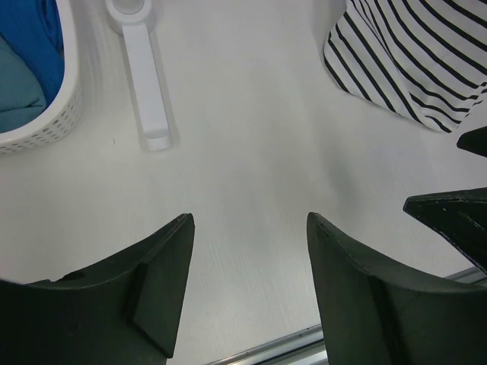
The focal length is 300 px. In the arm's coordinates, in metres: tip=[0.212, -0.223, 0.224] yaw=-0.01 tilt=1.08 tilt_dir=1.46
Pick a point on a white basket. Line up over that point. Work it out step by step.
White basket: at (58, 119)
Going straight down, the gripper lands at: (221, 234)
Error right in the picture ≈ -0.166 m
Error up in the picture ≈ 0.109 m
Picture right, in the arm's axes = (cos(yaw), sin(yaw)) = (cos(-0.01), sin(-0.01)) = (1.000, -0.010)
Picture up, in the arm's axes = (-sin(yaw), cos(yaw)) = (0.010, 1.000)
Move = error right × picture right + error up × picture up = -0.166 × (1.000, -0.010) + 0.109 × (0.010, 1.000) = (-0.165, 0.111) m
Target = tip + move = (0.212, -0.223) + (-0.165, 0.111) = (0.047, -0.112) m
Distance to move = √((-0.165)² + 0.111²) = 0.199 m
Lined up before the move (within 0.02 m)? 0.199 ≥ 0.02, so no
